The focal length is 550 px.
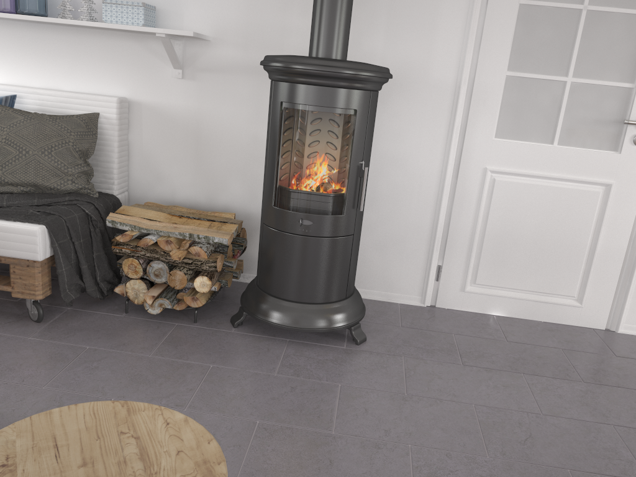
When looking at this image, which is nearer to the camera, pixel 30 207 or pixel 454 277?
pixel 30 207

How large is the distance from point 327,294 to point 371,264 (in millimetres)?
595

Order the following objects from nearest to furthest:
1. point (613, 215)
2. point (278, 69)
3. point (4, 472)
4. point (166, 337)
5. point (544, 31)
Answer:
point (4, 472)
point (278, 69)
point (166, 337)
point (544, 31)
point (613, 215)

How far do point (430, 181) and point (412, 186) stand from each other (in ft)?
0.31

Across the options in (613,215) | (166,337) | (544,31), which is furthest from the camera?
(613,215)

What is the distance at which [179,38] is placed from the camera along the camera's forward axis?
2655 millimetres

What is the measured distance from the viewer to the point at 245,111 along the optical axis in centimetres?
278

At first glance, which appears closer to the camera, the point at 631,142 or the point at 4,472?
the point at 4,472

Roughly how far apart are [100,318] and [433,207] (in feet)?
5.48

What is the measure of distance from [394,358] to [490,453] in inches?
24.9

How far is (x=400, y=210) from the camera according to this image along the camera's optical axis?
2.82 metres

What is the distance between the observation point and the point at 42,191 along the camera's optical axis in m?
2.51

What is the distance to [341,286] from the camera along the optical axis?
2417 mm

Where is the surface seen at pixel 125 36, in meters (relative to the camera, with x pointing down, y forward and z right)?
(-1.00, 2.74, -0.96)

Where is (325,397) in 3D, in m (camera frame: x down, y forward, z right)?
(0.58, 2.01, 0.03)

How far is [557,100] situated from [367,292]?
1.33 m

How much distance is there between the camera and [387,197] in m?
2.81

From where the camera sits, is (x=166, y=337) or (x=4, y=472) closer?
(x=4, y=472)

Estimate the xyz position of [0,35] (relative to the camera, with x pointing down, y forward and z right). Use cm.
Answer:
(-104, 281, -162)

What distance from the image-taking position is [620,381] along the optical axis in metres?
2.35

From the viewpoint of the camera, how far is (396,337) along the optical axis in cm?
254

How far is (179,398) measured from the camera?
1.91m

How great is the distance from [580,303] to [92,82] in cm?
276
